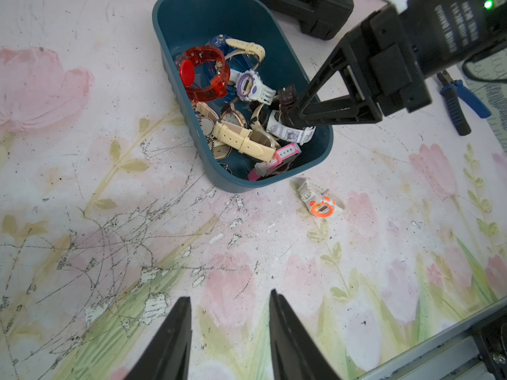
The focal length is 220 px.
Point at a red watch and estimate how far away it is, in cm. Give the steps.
Position in the image: (198, 55)
Edge pixels: (195, 47), (214, 99)
Apparent span = √((214 − 195)² + (99 − 47)²) = 55 px
Real span ≈ 7.0 cm
Depth = focal length × real span ÷ apparent span = 220 × 7.0 ÷ 55 = 28.0 cm
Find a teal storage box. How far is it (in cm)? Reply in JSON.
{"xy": [187, 21], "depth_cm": 28.2}
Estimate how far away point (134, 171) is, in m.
0.247
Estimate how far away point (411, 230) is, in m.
0.334
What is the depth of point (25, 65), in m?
0.248
